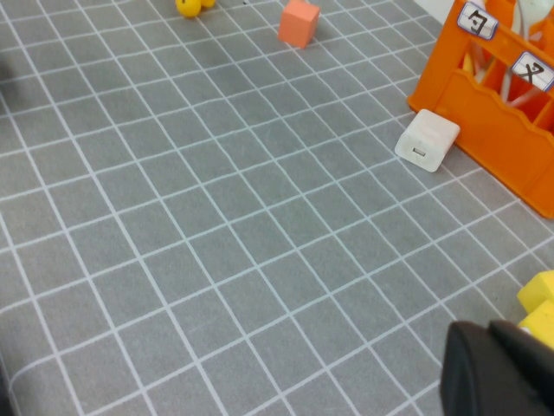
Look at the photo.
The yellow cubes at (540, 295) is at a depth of 17.0 inches.
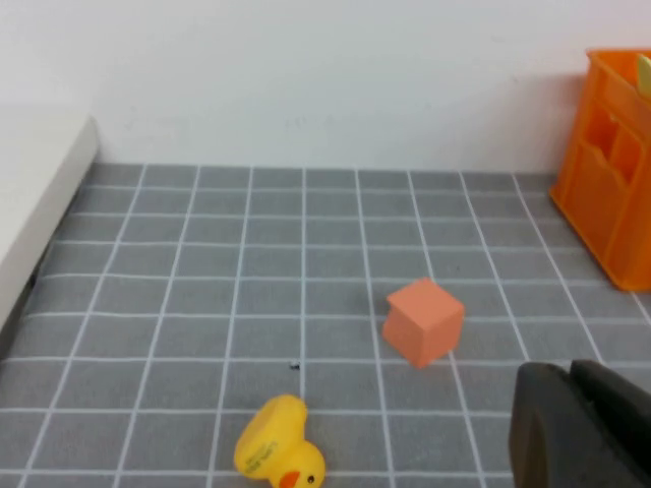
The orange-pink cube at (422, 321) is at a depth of 15.2 inches.
